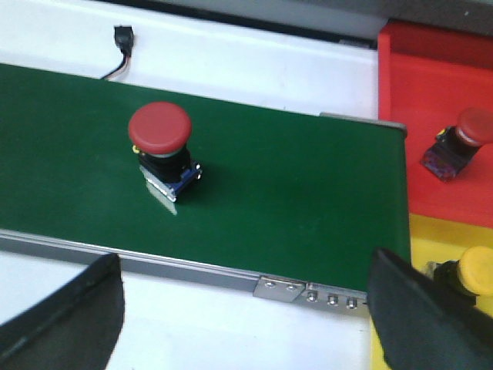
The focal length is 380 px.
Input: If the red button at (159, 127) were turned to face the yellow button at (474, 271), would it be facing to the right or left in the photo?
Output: right
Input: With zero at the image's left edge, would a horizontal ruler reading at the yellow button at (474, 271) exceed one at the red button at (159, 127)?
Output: yes
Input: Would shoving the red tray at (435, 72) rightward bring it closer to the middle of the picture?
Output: no
